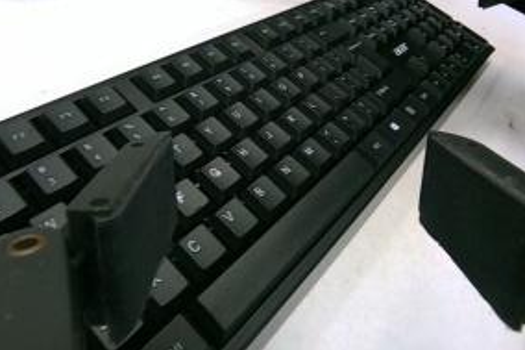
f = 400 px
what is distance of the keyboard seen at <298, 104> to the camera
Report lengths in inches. 9 inches.
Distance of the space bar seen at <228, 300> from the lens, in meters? 0.14 meters.
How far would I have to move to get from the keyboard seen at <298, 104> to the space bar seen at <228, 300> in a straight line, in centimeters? 11 centimeters.
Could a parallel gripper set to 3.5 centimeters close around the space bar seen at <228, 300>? Yes.
